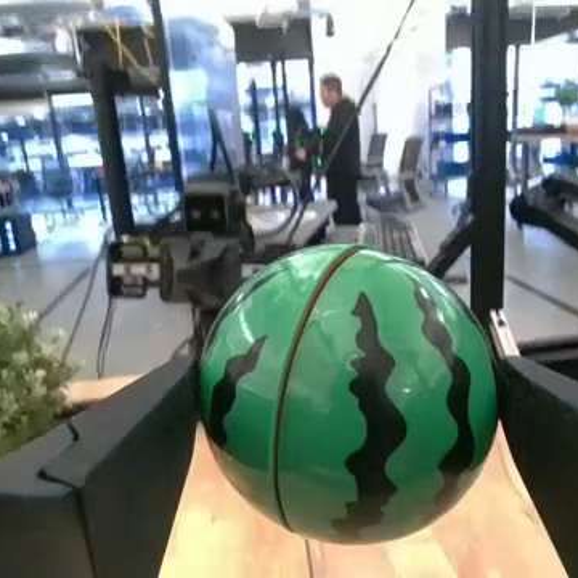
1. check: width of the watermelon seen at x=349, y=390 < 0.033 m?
nope
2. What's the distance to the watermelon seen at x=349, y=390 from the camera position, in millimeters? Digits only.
86
